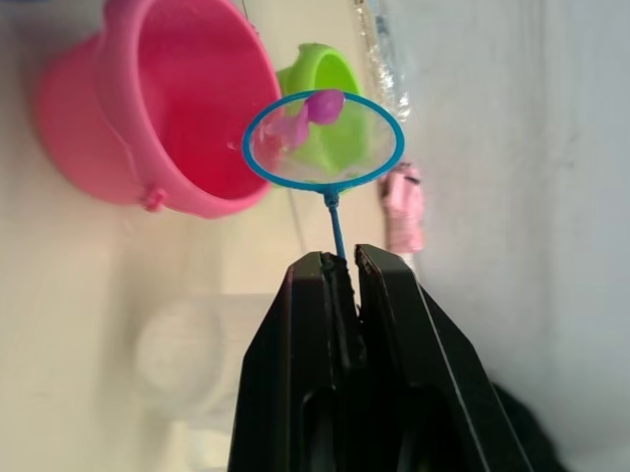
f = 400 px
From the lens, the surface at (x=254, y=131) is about 19 centimetres away.
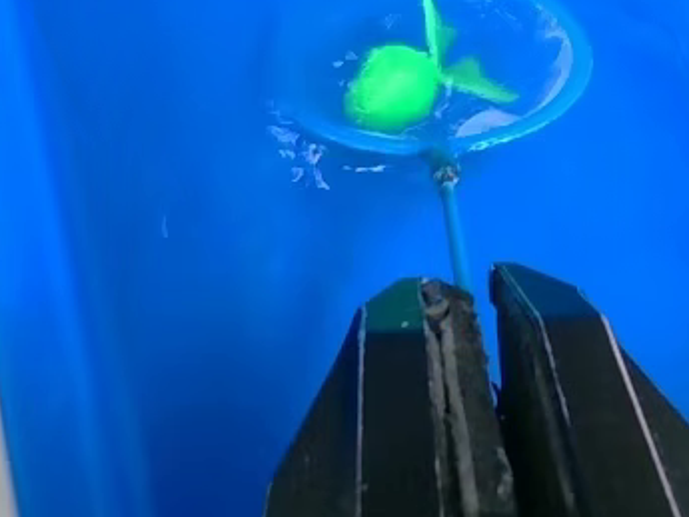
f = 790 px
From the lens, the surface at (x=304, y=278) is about 16 centimetres away.
